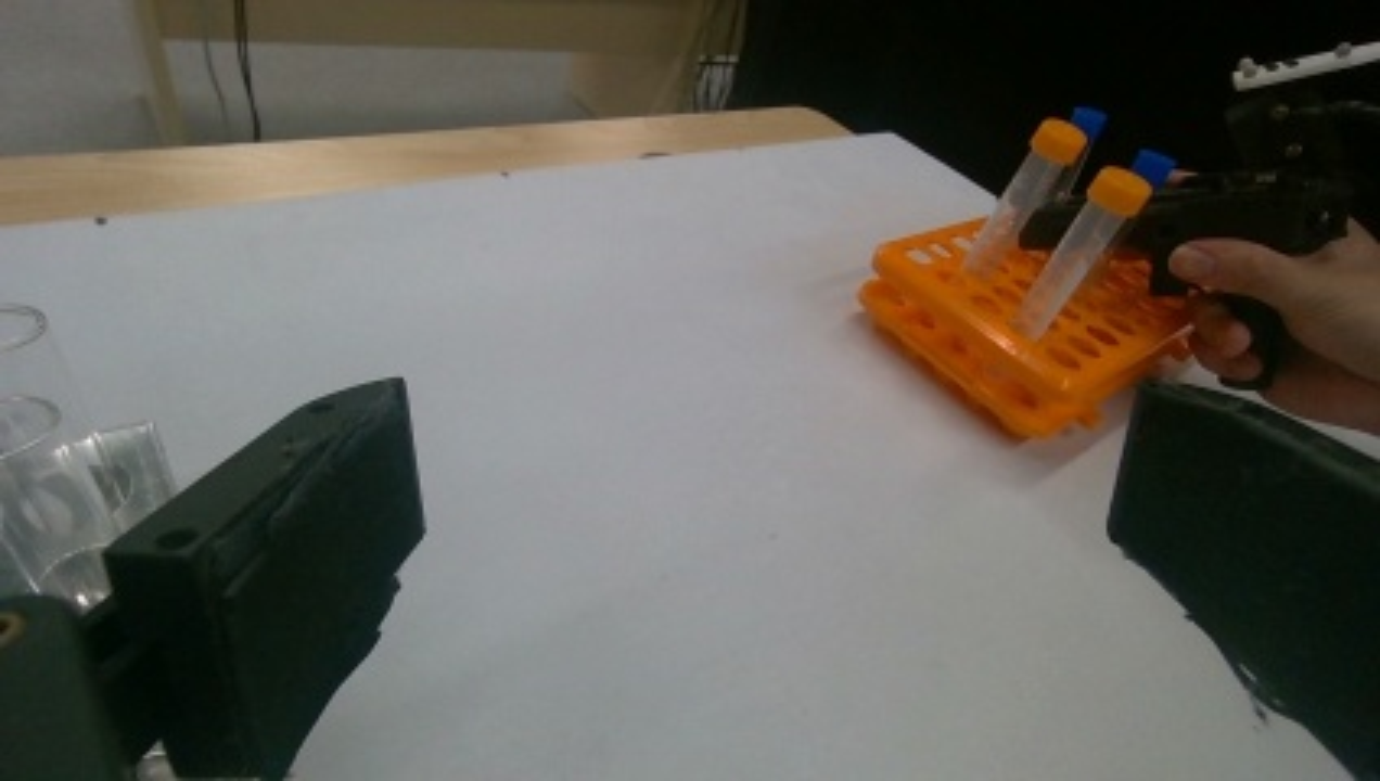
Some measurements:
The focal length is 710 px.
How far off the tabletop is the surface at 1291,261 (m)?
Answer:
0.108 m
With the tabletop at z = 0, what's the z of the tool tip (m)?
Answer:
0.134 m
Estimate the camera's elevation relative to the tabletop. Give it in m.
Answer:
0.209 m
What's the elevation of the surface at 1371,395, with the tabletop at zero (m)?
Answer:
0.071 m
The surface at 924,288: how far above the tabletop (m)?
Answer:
0.044 m
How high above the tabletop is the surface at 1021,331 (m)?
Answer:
0.051 m
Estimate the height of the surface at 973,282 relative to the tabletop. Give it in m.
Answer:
0.048 m
